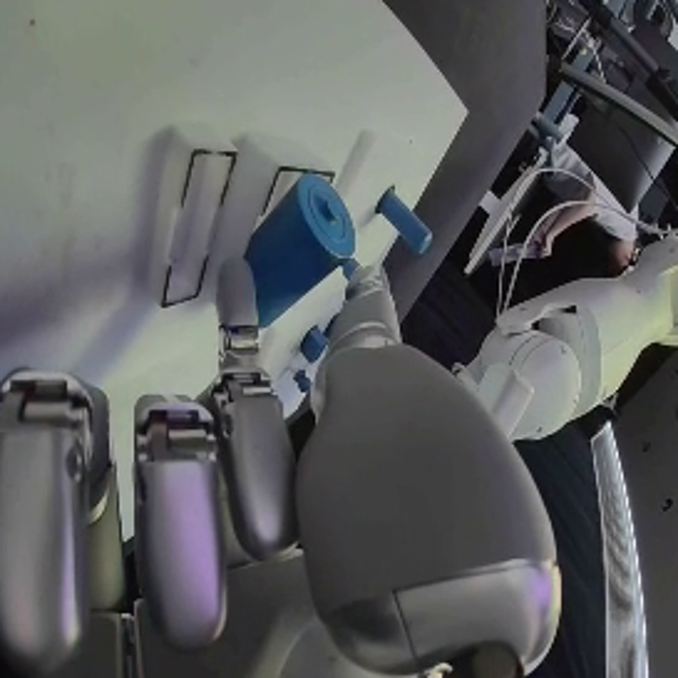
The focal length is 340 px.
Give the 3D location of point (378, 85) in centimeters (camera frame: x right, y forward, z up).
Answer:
(2.3, 16.1, 10.9)

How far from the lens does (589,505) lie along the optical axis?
6.287 feet

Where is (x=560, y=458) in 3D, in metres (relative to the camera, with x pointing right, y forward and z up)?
(1.531, 1.970, -0.627)

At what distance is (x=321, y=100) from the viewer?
137mm

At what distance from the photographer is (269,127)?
0.124 m

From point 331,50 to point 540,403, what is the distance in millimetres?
282

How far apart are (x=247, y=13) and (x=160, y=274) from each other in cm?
8.1

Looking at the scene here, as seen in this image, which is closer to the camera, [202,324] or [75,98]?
[75,98]

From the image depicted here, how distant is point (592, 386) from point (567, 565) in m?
1.717

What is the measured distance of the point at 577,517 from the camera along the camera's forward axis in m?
1.707

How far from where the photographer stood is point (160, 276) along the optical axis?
116 mm

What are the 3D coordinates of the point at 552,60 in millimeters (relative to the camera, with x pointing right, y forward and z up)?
(402, 474, 411)

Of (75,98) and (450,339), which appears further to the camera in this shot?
(450,339)

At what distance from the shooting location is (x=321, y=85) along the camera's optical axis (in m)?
0.131

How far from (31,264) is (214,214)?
65 millimetres

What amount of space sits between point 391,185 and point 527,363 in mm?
179

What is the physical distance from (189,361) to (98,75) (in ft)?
0.460

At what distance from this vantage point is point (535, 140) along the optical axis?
1.323 m

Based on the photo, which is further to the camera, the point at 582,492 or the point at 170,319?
the point at 582,492

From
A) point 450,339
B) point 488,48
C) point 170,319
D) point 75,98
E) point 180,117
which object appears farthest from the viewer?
point 450,339

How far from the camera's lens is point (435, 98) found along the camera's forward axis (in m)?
0.220

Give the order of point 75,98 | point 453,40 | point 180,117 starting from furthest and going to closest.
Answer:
1. point 453,40
2. point 180,117
3. point 75,98

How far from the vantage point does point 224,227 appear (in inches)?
4.77
